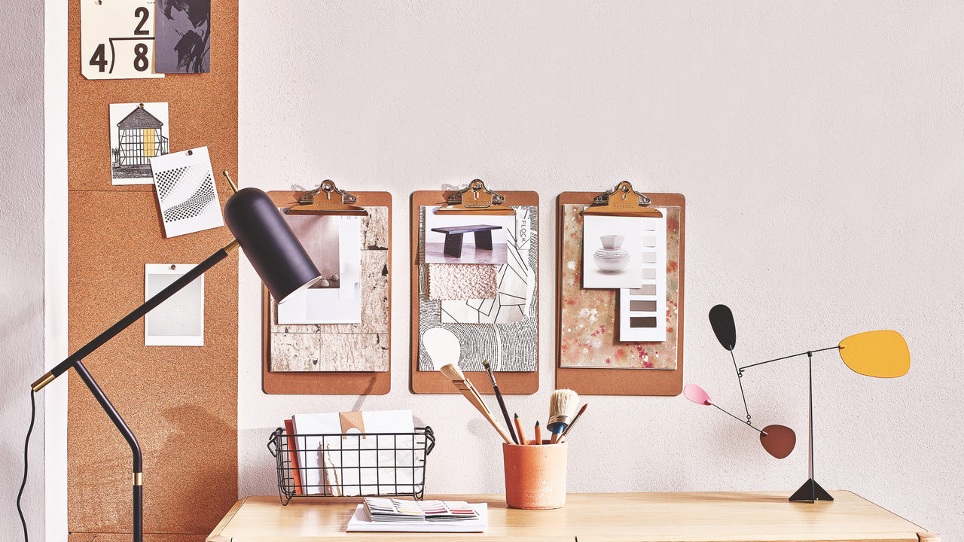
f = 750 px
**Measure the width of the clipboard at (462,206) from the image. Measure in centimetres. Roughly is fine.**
For the clipboard at (462,206), the width is 22 centimetres.

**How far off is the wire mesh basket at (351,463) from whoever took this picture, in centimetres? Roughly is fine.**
The distance between the lens and the wire mesh basket at (351,463) is 124 centimetres.

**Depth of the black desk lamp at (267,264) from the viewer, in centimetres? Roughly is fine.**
The estimated depth of the black desk lamp at (267,264) from the camera is 102 centimetres.

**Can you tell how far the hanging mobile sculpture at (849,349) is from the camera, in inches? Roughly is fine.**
The distance from the camera to the hanging mobile sculpture at (849,349) is 51 inches.

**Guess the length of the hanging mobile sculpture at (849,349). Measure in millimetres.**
The estimate for the length of the hanging mobile sculpture at (849,349) is 380 millimetres.

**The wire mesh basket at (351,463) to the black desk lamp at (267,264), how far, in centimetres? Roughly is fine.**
Going straight from the wire mesh basket at (351,463) to the black desk lamp at (267,264) covers 40 centimetres.

